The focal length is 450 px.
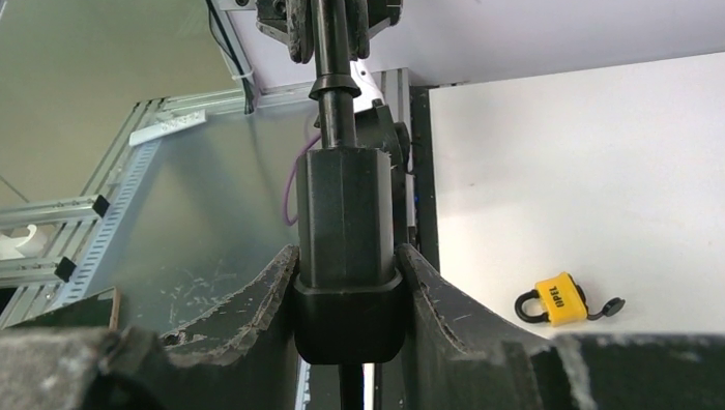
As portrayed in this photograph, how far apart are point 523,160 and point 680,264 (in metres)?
0.22

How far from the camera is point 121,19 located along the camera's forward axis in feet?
4.18

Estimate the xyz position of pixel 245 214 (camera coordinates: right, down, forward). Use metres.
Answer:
(-0.171, 0.014, 0.649)

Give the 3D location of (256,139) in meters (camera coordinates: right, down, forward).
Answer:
(-0.184, -0.114, 0.767)

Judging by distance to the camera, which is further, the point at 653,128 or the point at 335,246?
the point at 653,128

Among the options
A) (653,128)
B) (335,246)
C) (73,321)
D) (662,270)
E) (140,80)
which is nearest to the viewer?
(335,246)

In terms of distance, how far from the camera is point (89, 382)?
35 millimetres

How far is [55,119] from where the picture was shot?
1.54 metres

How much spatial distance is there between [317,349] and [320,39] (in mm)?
78

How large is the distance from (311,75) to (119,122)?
0.43 meters

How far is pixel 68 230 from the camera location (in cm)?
70.3

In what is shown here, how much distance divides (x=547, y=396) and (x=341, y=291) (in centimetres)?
7.2

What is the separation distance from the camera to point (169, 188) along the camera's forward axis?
28.46 inches

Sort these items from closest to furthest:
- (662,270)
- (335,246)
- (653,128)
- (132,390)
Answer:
(132,390), (335,246), (662,270), (653,128)

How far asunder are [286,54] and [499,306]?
1.844 feet

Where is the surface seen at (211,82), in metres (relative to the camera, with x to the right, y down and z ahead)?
(-0.343, -0.279, 0.999)

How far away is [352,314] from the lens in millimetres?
110

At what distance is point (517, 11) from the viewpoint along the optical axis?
726 mm

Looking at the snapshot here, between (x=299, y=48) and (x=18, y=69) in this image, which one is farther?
(x=18, y=69)

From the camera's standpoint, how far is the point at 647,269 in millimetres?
479

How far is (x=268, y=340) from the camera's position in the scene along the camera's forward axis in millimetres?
87

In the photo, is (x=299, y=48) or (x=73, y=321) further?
(x=73, y=321)

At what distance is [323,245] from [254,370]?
41 mm
